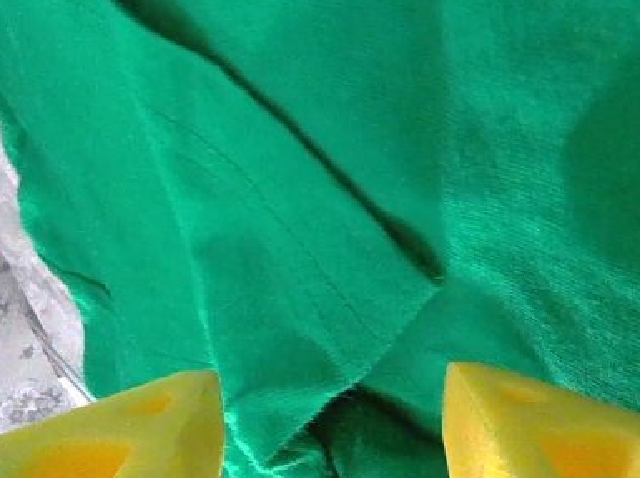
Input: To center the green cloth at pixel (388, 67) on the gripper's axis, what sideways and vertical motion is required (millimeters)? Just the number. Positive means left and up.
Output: [-8, 43]
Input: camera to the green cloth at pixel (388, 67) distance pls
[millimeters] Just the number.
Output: 93
